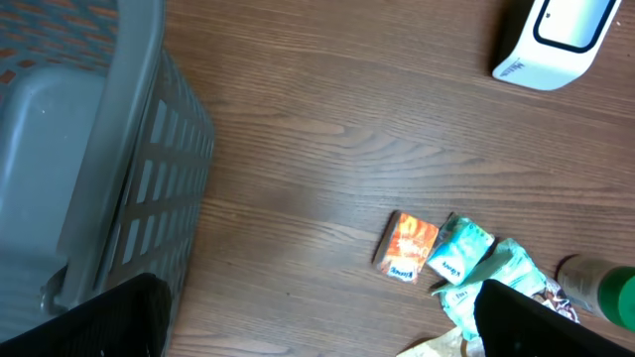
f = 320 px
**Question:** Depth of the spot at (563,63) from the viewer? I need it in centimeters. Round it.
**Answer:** 36

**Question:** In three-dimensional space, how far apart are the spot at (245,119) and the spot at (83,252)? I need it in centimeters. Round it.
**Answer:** 31

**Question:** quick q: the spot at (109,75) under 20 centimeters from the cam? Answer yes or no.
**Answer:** yes

